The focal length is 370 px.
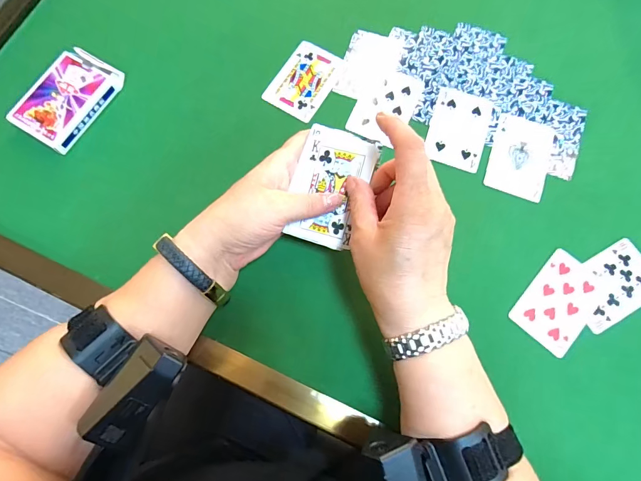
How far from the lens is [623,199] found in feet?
1.309

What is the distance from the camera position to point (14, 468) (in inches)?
7.94

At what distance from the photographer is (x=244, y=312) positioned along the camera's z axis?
33.0 cm

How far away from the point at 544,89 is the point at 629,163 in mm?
116

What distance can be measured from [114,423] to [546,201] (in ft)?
1.362

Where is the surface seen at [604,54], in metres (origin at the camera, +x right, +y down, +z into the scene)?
(0.318, -0.209, 0.450)

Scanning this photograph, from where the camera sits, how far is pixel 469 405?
0.845 ft

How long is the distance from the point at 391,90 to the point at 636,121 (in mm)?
264

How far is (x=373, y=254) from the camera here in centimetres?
26.5

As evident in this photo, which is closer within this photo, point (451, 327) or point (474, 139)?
point (451, 327)

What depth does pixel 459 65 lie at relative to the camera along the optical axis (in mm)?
423

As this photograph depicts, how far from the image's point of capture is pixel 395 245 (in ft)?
0.840

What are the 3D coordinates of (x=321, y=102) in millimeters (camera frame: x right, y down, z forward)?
(0, -145, 399)

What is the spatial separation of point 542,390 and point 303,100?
357mm

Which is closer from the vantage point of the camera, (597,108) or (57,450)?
(57,450)

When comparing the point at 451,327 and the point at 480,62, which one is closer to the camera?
the point at 451,327

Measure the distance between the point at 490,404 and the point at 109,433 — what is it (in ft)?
0.832

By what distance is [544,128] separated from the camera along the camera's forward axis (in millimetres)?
407

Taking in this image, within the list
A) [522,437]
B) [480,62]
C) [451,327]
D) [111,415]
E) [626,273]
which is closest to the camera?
[111,415]

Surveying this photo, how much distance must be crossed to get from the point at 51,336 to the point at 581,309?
44.2 centimetres

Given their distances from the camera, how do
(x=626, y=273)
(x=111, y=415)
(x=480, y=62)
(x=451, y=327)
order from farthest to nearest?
1. (x=480, y=62)
2. (x=626, y=273)
3. (x=451, y=327)
4. (x=111, y=415)

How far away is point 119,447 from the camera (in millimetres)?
221

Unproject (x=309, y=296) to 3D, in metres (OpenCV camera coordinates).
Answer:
(-0.011, 0.051, 0.335)
